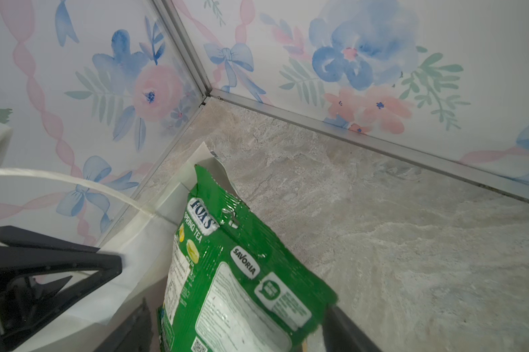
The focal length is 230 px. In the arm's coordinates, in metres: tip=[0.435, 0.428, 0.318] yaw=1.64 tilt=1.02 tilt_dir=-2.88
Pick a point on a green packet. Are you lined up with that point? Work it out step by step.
Green packet: at (246, 302)
Going straight down, the gripper lands at: (254, 320)
Offset right in the image ~ -0.003 m
Offset up in the image ~ 0.008 m
Image right, in the arm's axes = (cos(yaw), sin(yaw)) = (cos(1.64), sin(1.64)) = (-0.069, 0.998)
Image up, in the arm's axes = (-sin(yaw), cos(yaw)) = (-0.998, -0.069)
Move = offset right * image right + offset up * image up = -0.003 * (-0.069, 0.998) + 0.008 * (-0.998, -0.069) = (-0.008, -0.004) m
New position = tip + move = (0.435, 0.428) + (-0.008, -0.004) = (0.427, 0.424) m
Length of the move = sqrt((-0.008)**2 + (-0.004)**2) = 0.009 m
Lined up (within 0.02 m)? 0.009 < 0.02, so yes
